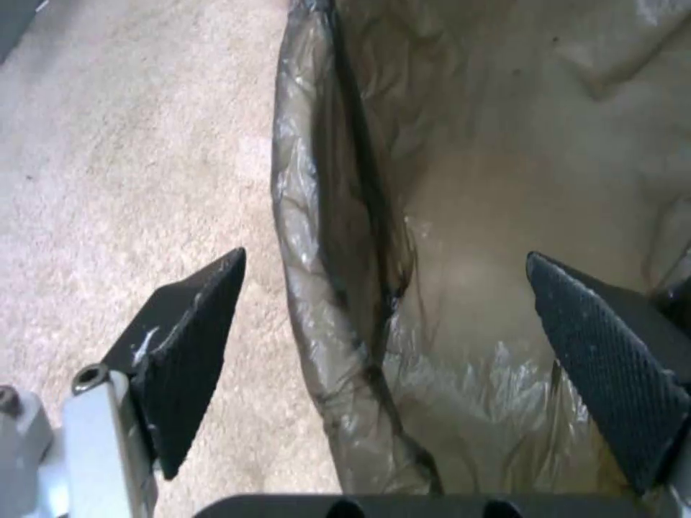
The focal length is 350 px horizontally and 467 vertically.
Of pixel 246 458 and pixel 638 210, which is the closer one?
pixel 638 210

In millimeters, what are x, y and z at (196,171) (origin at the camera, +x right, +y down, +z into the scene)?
(-173, -79, 405)

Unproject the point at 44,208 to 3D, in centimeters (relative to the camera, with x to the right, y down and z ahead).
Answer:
(-33.9, -4.6, 39.4)

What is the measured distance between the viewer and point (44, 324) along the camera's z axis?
0.344 metres

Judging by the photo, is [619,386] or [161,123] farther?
[161,123]

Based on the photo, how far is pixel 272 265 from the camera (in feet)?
1.179

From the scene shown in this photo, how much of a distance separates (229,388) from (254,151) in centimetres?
20.8

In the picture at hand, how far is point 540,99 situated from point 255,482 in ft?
0.955

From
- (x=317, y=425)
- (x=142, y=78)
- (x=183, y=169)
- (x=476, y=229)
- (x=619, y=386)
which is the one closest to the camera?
(x=619, y=386)

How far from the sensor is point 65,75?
47.3 centimetres

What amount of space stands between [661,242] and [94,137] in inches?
21.91

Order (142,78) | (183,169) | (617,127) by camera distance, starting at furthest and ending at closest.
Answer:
(142,78) > (183,169) > (617,127)

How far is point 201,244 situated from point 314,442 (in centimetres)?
19.3

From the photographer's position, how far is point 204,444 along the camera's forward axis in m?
0.299

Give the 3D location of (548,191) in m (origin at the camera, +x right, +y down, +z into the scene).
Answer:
(0.136, -0.036, 0.236)

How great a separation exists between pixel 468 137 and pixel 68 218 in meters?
0.420

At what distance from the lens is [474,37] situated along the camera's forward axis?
0.188 meters

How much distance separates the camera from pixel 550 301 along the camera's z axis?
0.111 metres

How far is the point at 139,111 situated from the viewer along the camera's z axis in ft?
1.451

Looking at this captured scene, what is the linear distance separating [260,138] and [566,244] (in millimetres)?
327

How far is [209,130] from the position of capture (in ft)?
1.402

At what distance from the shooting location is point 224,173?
1.322 ft
